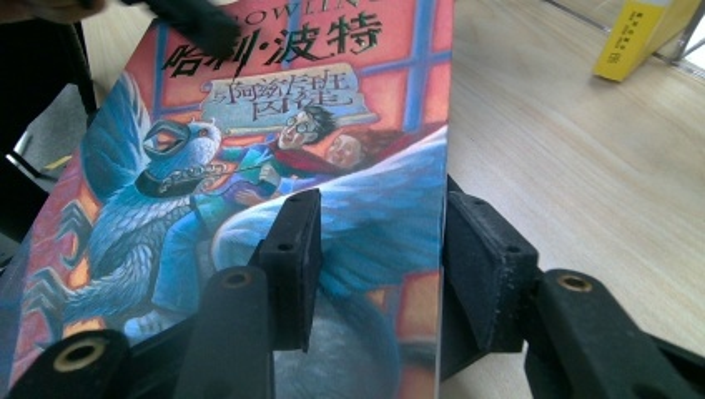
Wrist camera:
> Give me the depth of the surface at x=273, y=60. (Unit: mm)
156 mm
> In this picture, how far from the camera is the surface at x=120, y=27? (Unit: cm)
33.7 cm
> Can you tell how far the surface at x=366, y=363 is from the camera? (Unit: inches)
3.1 in
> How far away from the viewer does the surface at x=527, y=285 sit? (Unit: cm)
6.9 cm
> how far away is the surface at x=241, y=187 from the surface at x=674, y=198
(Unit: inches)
6.6 in
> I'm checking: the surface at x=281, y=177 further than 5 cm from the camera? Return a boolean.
True
